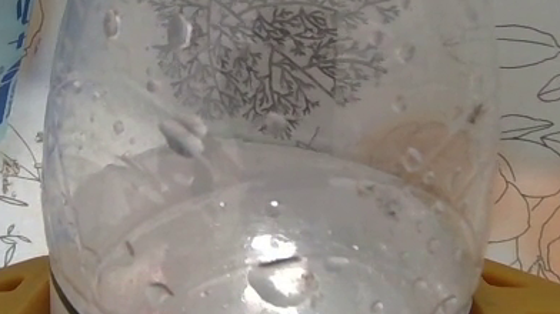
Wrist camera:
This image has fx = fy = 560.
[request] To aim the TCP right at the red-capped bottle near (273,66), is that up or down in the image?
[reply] up
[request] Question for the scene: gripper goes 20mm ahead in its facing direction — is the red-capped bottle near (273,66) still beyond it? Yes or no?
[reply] yes
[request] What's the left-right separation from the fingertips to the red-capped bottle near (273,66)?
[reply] 5mm to the right
